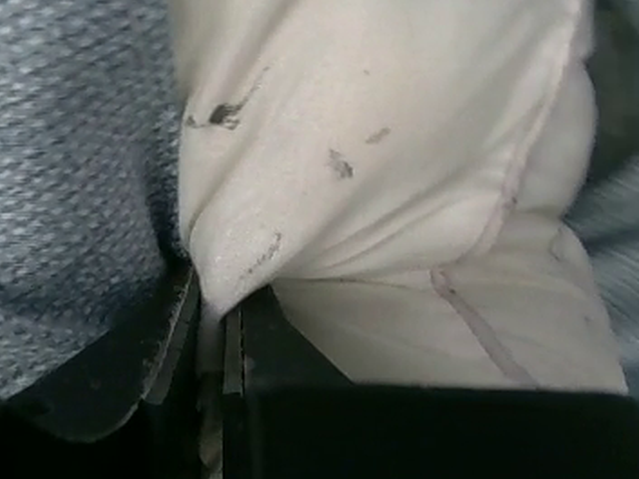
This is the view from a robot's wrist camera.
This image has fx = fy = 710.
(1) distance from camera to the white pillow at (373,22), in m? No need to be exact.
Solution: 0.12 m
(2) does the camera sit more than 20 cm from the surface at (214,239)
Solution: no
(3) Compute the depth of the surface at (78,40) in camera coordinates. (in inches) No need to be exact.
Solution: 4 in
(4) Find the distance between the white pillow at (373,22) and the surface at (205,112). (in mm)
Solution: 31 mm
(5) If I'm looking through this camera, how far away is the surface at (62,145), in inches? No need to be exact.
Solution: 4 in
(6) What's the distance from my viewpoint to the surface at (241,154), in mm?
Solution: 120 mm
